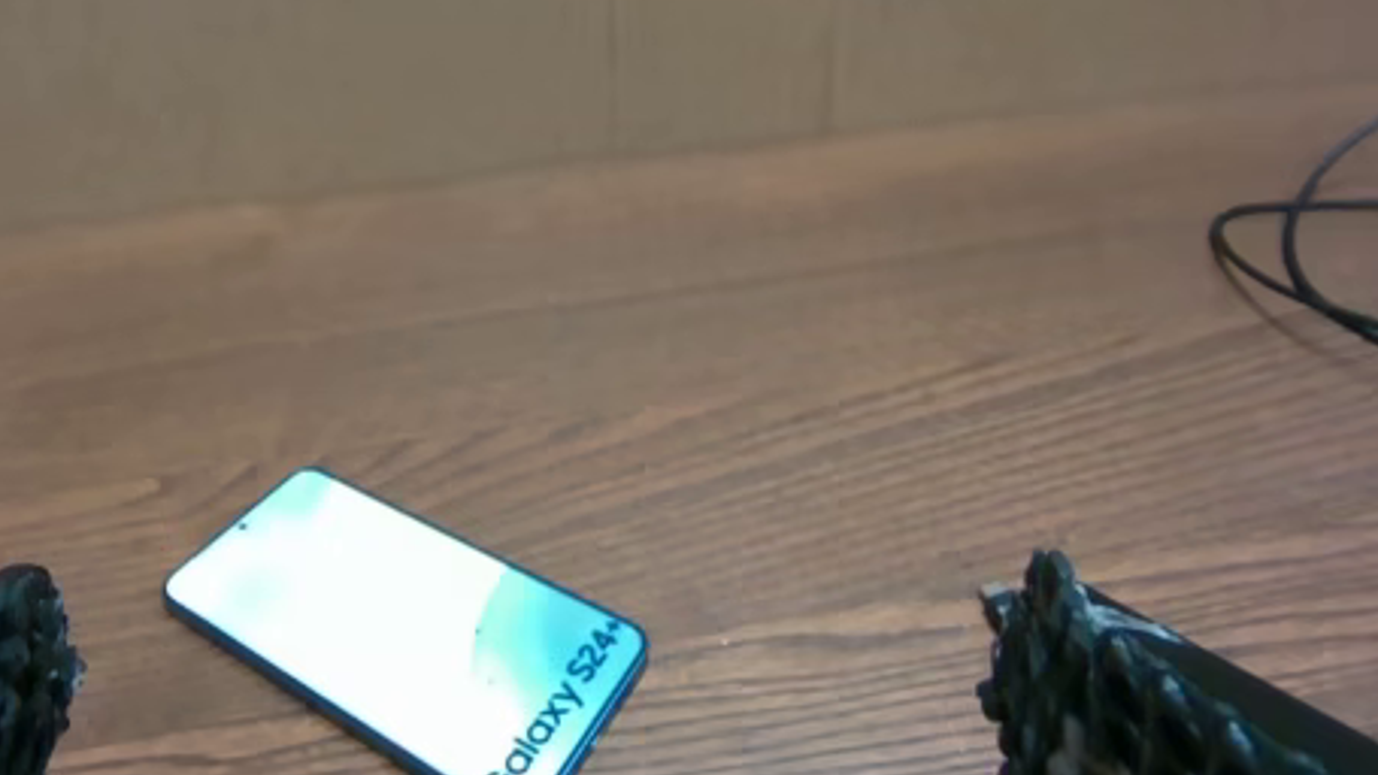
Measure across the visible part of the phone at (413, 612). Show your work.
Real size ≈ 7.3 cm
Endpoints: (343, 721), (460, 540)
Apparent size = √((460 - 343)² + (721 - 540)²) = 216 px
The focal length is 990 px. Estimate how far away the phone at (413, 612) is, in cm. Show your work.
Depth = focal length · real size / apparent size = 990 · 7.3 / 216 = 33.5 cm
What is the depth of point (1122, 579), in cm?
33.4
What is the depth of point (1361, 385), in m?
0.414
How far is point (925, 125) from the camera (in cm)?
67.4
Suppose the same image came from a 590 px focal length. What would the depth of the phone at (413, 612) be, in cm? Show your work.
Depth = focal length · real size / apparent size = 590 · 7.3 / 216 = 19.9 cm
